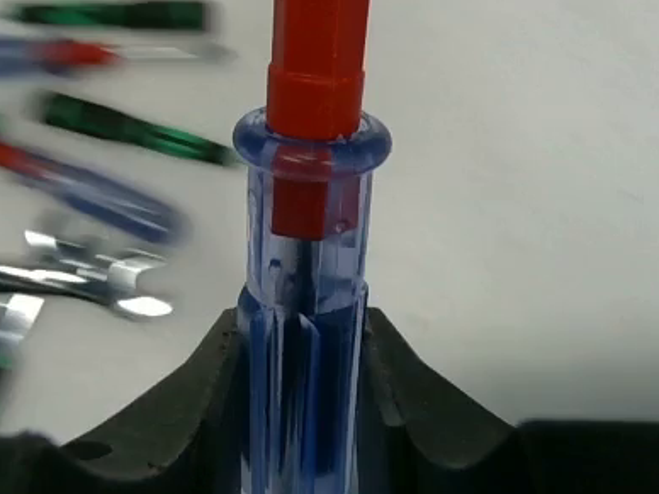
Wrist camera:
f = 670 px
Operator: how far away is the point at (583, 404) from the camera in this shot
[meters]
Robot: I'd say 0.359 m.
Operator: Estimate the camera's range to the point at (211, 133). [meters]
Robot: Approximately 0.333 m.
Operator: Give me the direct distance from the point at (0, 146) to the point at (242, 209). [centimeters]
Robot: Roughly 12.3 cm in a straight line.
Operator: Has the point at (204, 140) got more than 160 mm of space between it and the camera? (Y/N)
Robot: Y
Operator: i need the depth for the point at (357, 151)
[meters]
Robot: Around 0.097 m.
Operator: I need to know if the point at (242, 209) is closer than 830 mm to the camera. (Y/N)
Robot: Y
